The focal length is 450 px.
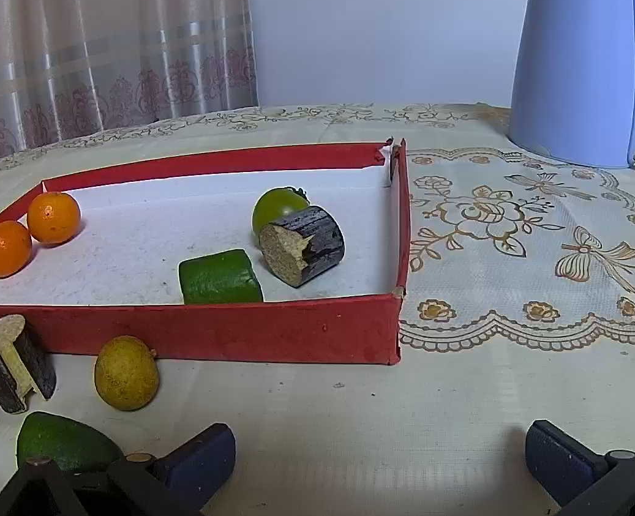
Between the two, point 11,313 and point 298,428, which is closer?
point 298,428

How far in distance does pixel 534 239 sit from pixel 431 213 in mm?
72

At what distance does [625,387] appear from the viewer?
151 mm

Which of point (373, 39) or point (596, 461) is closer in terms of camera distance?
point (596, 461)

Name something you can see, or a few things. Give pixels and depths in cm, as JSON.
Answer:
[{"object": "kettle", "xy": [580, 58], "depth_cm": 35.8}, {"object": "counter", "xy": [569, 354], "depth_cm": 17.4}]

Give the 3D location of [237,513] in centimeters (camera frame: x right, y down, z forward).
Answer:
(-2.8, 7.9, 12.7)

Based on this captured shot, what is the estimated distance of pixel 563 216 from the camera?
285 mm

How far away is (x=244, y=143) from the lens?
0.490 m

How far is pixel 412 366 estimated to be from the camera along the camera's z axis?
7.04 inches

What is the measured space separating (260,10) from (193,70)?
0.263 meters

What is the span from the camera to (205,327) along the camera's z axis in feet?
0.579

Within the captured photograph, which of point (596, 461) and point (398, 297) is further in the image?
point (398, 297)

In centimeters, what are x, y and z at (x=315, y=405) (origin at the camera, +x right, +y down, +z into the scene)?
(-0.2, 5.5, 16.7)

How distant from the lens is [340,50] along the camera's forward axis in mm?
1160

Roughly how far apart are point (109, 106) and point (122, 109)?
40mm

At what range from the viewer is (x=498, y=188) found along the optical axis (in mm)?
335

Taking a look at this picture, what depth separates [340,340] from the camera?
0.174m

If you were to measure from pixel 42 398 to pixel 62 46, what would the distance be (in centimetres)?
101.8
